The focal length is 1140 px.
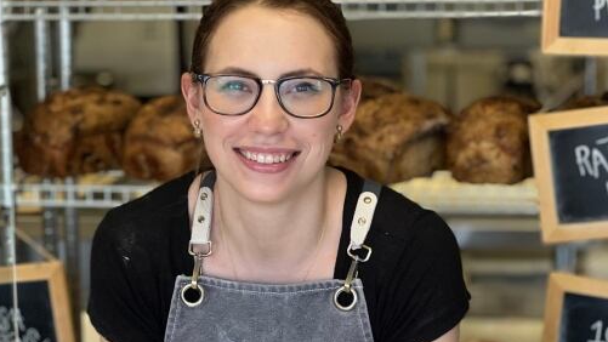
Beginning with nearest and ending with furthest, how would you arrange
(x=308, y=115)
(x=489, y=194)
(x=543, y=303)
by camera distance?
(x=308, y=115)
(x=489, y=194)
(x=543, y=303)

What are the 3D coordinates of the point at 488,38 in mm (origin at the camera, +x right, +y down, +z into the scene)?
(846, -610, 5278)

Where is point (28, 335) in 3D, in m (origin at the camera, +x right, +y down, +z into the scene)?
(-0.54, 0.32, 2.20)

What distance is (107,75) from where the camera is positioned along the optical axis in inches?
213

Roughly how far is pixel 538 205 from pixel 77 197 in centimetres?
101

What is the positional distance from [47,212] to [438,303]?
119cm

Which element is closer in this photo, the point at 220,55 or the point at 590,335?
the point at 220,55

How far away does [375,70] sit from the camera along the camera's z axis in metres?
5.24

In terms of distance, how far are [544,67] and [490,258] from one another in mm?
1042

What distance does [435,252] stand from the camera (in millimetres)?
1747

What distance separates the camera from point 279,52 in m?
1.60

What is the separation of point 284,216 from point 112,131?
81cm

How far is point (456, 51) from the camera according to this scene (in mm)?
5129

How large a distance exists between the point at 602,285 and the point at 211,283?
0.79 metres

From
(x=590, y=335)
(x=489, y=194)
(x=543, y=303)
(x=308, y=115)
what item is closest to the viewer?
(x=308, y=115)

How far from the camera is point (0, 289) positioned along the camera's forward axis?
2083mm

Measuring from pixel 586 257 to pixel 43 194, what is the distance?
2.49 m

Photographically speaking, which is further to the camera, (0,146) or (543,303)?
(543,303)

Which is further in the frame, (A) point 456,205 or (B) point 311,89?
(A) point 456,205

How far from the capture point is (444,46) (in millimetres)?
5276

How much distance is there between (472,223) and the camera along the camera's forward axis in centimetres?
400

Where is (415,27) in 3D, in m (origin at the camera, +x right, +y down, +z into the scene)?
(0.53, -0.68, 5.42)

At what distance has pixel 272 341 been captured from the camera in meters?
1.73
